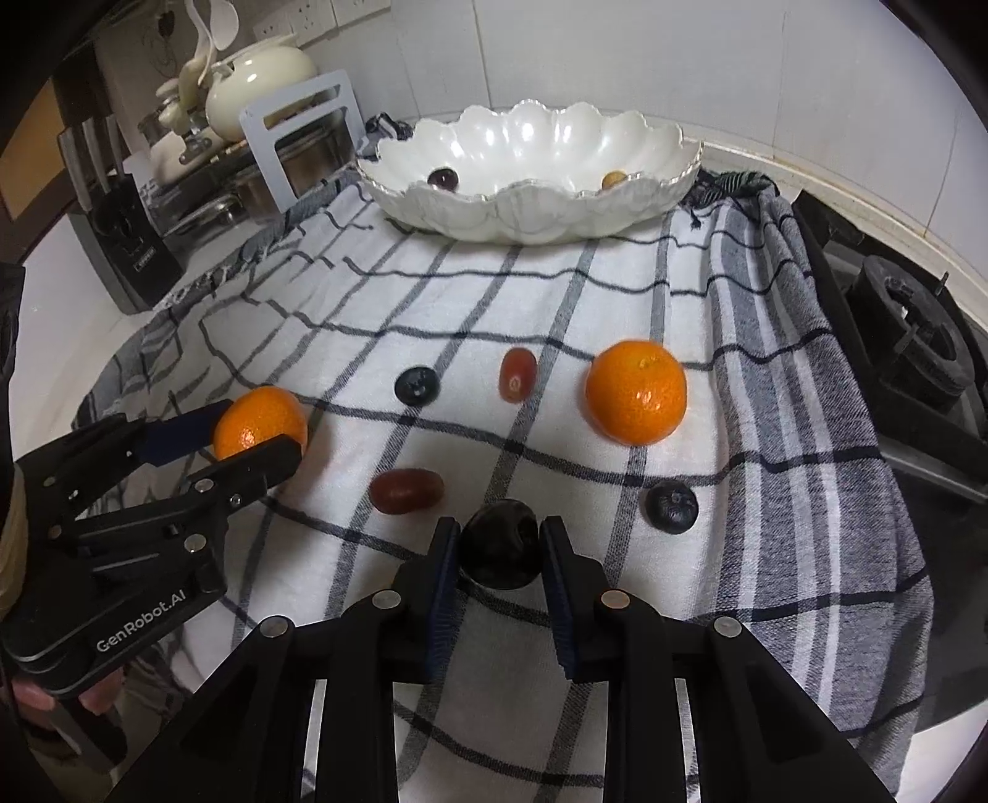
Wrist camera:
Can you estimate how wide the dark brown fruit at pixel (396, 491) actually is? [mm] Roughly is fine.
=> The physical width of the dark brown fruit at pixel (396, 491) comes out to 18 mm.
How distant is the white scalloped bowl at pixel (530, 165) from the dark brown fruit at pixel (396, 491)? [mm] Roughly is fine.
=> The dark brown fruit at pixel (396, 491) and the white scalloped bowl at pixel (530, 165) sit about 348 mm from each other.
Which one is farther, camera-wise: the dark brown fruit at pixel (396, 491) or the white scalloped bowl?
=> Between the dark brown fruit at pixel (396, 491) and the white scalloped bowl, the more distant from the lens is the white scalloped bowl.
